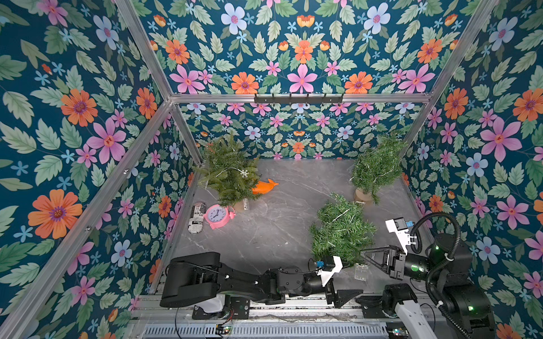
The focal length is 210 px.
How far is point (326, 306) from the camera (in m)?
0.765
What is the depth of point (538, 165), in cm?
56.7
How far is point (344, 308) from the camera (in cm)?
76.5
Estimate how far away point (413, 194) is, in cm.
112.4
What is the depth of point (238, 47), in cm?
79.8
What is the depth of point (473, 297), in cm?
41.7
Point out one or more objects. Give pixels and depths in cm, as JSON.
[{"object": "black hook rail", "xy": [257, 100], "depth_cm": 93.4}, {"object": "orange plush toy", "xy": [262, 187], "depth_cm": 106.0}]
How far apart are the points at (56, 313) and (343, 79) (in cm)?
117.8
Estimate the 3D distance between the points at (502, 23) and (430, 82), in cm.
26.4
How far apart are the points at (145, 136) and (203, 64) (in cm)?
36.7
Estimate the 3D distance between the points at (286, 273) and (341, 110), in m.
0.806
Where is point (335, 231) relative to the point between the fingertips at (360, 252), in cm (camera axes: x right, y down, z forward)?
-5.5, -4.4, 5.6
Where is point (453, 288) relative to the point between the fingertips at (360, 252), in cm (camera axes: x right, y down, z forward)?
15.2, 3.2, -12.3
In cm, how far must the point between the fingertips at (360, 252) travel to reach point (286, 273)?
20.7
